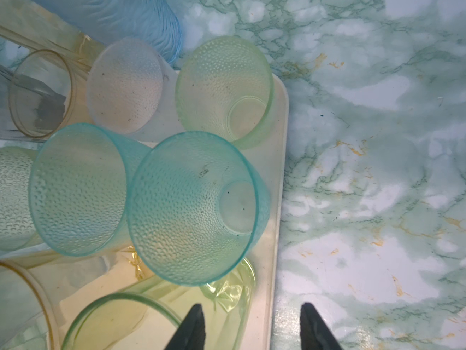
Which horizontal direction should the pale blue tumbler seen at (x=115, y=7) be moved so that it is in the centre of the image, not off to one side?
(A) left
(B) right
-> (B) right
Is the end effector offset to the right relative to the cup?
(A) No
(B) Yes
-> (B) Yes
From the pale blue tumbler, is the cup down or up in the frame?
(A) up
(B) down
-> (B) down
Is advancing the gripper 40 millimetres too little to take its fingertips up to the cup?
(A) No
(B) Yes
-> (B) Yes
